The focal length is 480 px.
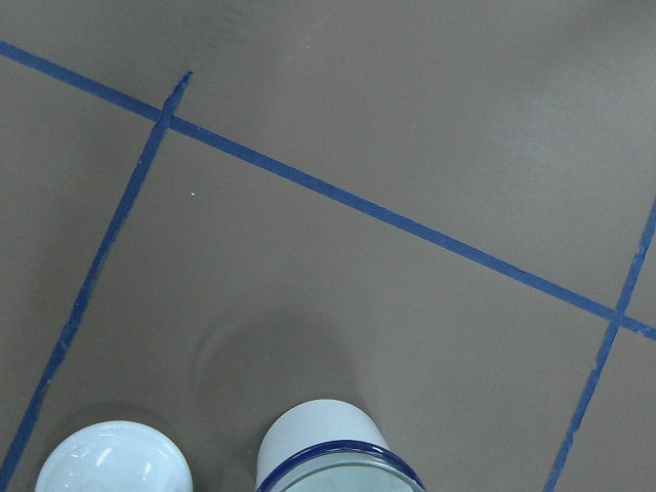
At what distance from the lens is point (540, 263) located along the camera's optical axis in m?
0.39

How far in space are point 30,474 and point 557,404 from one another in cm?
40.8

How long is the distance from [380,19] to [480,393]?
1.003 ft

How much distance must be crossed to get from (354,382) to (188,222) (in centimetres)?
17.5

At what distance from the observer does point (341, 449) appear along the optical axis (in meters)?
0.27

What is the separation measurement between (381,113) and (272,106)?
0.278 feet

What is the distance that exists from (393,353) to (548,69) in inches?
10.42

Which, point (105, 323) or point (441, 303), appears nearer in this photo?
point (105, 323)

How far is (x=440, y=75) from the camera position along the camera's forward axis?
0.38m

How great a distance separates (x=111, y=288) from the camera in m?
0.34

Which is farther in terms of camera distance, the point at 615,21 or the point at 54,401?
the point at 615,21

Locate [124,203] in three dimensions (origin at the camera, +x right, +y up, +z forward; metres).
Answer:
(-0.148, 0.033, 0.346)

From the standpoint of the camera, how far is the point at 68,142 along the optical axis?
13.42 inches

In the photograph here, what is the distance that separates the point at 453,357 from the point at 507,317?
0.06 meters

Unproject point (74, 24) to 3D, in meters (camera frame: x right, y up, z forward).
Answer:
(-0.182, 0.161, 0.341)

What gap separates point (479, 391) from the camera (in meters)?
0.38

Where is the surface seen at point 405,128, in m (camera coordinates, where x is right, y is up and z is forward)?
(0.060, 0.094, 0.374)

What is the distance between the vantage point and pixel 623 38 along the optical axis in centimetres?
40.0

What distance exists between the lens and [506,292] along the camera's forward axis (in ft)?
1.27

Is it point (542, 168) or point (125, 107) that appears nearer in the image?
point (125, 107)

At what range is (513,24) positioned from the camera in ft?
1.27
